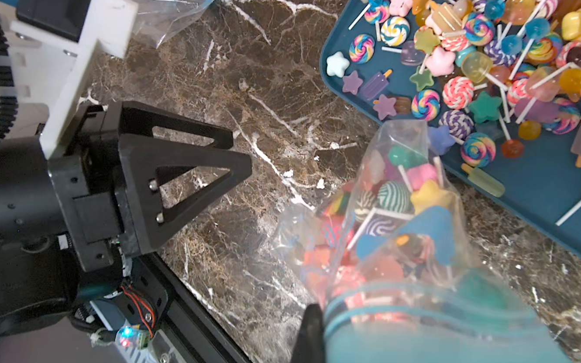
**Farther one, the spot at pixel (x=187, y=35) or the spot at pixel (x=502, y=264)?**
The spot at pixel (x=187, y=35)

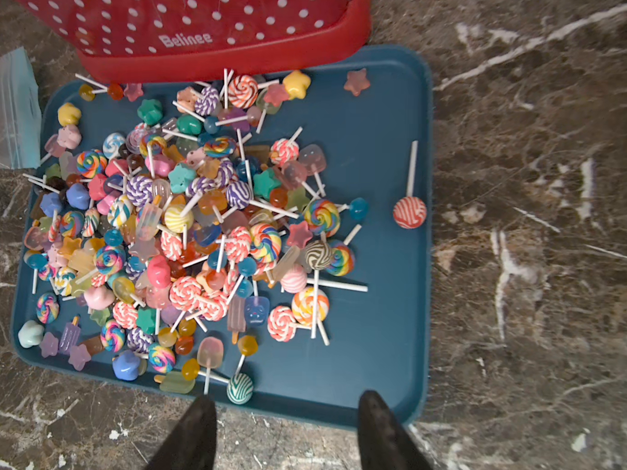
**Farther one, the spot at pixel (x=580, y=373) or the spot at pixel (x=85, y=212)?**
The spot at pixel (x=85, y=212)

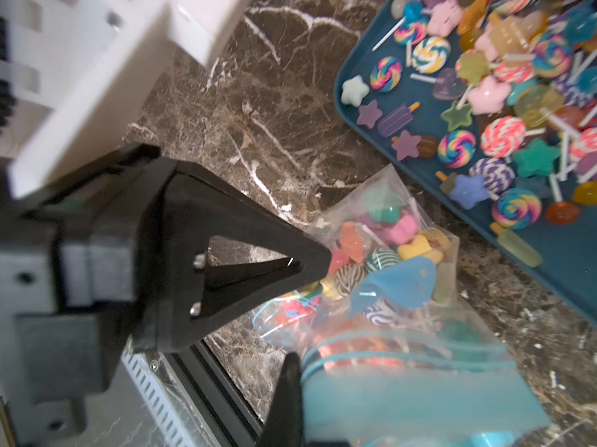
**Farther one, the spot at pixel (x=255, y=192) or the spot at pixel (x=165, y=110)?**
The spot at pixel (x=165, y=110)

